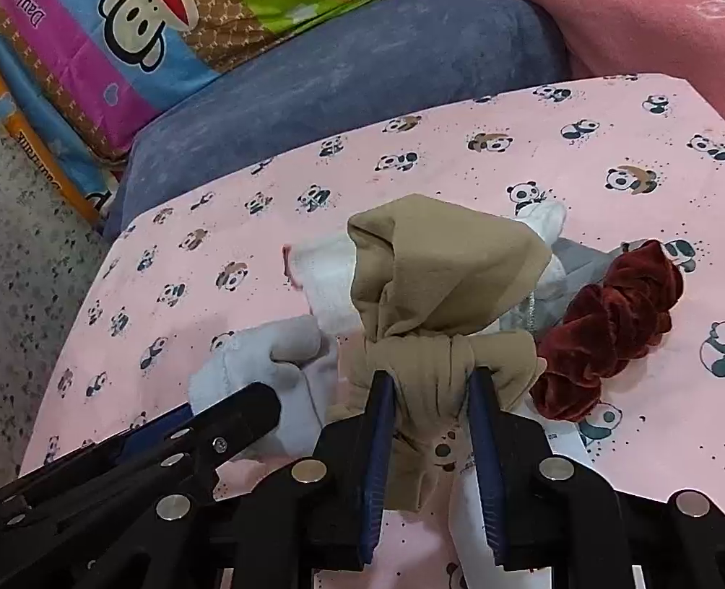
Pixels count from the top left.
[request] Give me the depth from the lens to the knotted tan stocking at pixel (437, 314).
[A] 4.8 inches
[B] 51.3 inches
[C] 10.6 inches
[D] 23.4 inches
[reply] [A] 4.8 inches
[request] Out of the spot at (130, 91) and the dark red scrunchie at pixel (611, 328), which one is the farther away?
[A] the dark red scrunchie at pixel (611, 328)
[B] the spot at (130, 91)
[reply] [B] the spot at (130, 91)
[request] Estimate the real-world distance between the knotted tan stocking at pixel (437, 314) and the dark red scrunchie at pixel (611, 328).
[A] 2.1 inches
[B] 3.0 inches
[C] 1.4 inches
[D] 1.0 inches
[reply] [B] 3.0 inches
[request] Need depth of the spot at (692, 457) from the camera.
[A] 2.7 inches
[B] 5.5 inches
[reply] [B] 5.5 inches
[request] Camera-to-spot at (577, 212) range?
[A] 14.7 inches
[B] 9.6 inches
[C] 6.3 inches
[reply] [B] 9.6 inches
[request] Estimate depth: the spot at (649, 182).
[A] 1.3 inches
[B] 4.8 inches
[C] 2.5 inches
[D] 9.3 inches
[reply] [D] 9.3 inches
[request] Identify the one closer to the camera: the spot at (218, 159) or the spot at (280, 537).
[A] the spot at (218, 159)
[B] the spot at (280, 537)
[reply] [B] the spot at (280, 537)
